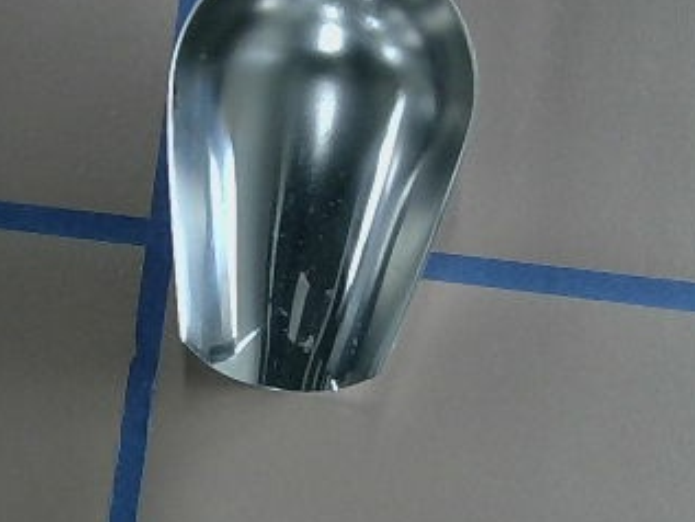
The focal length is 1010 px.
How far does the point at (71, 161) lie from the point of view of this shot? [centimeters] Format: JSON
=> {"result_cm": 35.9}
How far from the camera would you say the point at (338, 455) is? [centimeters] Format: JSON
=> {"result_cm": 35.2}
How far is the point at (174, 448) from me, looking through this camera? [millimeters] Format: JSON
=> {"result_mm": 351}
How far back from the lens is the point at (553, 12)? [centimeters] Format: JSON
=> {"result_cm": 36.8}
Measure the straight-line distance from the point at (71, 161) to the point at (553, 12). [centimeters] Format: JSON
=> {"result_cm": 17.9}
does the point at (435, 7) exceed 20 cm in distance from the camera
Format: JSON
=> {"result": true}
